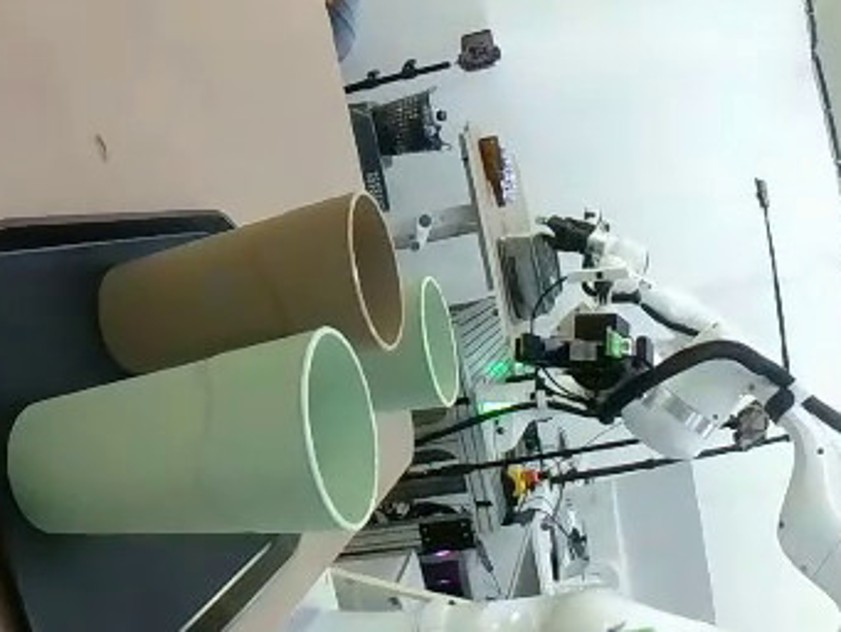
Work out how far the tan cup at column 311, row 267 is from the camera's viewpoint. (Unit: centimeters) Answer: Roughly 43.2 cm.
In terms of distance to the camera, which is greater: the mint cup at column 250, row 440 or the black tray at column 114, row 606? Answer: The more distant is the black tray.
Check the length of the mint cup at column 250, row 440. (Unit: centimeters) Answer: I'd put the mint cup at column 250, row 440 at 17.1 cm.
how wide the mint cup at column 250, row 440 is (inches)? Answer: roughly 2.8 in
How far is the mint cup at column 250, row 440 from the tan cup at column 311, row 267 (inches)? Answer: Looks like 4.7 in.
